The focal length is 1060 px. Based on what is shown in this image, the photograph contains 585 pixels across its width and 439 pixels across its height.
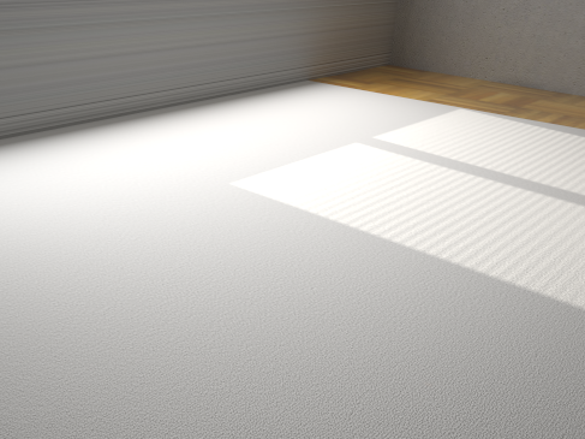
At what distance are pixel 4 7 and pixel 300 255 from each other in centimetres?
187

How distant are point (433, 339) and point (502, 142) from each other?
299 centimetres

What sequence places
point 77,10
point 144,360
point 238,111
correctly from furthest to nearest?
point 238,111, point 77,10, point 144,360

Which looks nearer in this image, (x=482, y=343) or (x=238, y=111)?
(x=482, y=343)

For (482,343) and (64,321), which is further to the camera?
(482,343)

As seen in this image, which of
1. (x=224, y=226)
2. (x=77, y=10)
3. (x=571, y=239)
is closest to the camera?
(x=224, y=226)

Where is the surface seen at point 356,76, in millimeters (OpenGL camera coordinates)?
(447, 1011, -7536)

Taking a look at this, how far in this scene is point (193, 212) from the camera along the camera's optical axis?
382 cm

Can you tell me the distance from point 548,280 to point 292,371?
4.05ft

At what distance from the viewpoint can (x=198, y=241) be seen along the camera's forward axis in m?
3.50

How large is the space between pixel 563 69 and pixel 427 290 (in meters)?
4.85

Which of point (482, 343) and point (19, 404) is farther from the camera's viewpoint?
point (482, 343)

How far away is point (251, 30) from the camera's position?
6.31 meters

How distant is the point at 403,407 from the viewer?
8.12 feet

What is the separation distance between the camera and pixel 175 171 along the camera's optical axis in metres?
4.36

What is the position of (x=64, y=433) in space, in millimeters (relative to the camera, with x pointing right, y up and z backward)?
(-468, -439, -2163)

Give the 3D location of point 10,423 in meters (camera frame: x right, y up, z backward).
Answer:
(-0.58, -0.42, -2.17)

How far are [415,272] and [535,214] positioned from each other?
1.06 m

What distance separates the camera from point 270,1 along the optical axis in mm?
6442

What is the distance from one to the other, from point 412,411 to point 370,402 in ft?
0.32

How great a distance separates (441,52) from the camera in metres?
8.11

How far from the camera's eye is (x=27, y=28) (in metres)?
4.57

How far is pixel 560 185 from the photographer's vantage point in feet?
15.9
